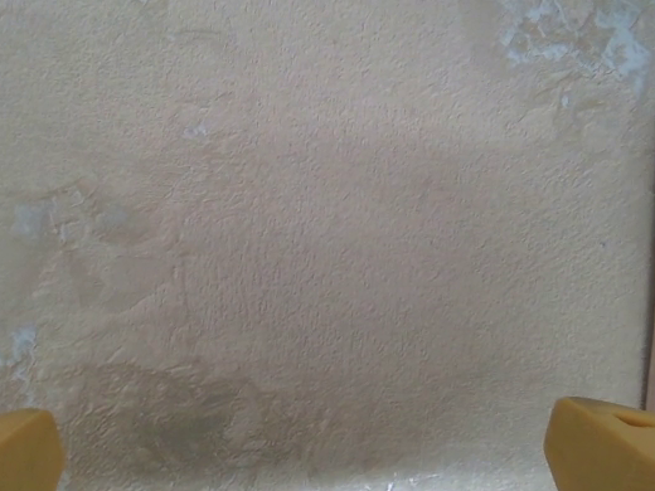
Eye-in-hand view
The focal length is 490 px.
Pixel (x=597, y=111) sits 0.134 m from the camera.
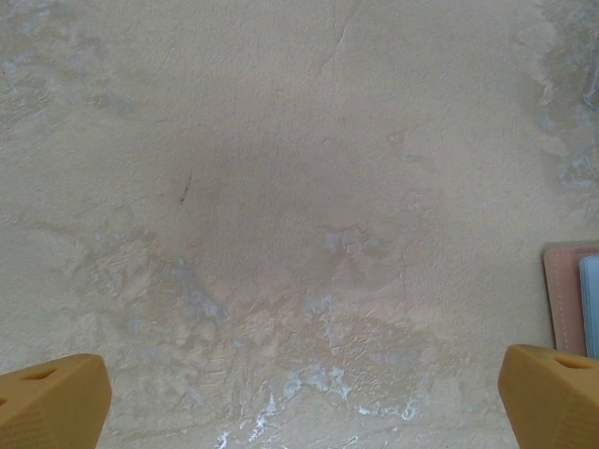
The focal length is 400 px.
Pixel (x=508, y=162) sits 0.204 m from the camera.
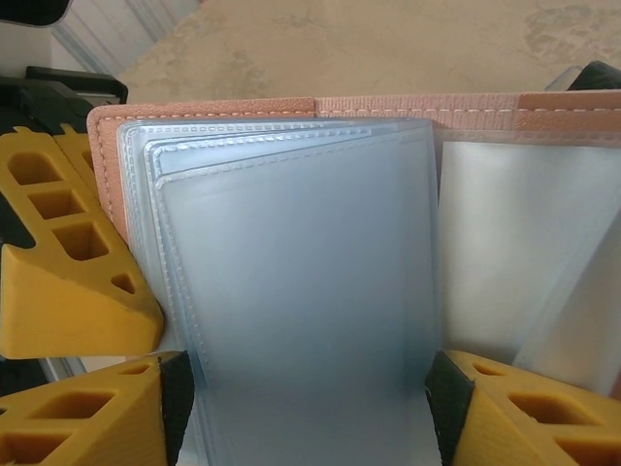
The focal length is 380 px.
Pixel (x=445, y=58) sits 0.401 m from the camera.
